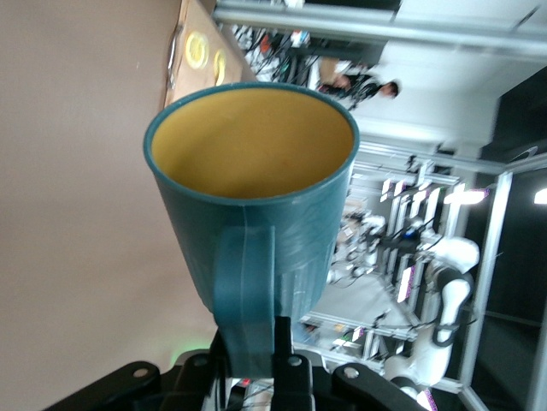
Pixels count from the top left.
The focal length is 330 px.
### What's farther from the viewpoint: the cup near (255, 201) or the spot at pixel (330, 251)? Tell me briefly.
It's the spot at pixel (330, 251).

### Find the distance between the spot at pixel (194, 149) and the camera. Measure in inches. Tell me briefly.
Approximately 5.7 inches.

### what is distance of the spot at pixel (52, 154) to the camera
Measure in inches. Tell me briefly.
Its depth is about 15.2 inches.

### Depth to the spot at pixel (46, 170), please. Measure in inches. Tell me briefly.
I'd estimate 15.0 inches.

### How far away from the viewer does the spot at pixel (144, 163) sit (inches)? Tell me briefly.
Depth: 22.6 inches.

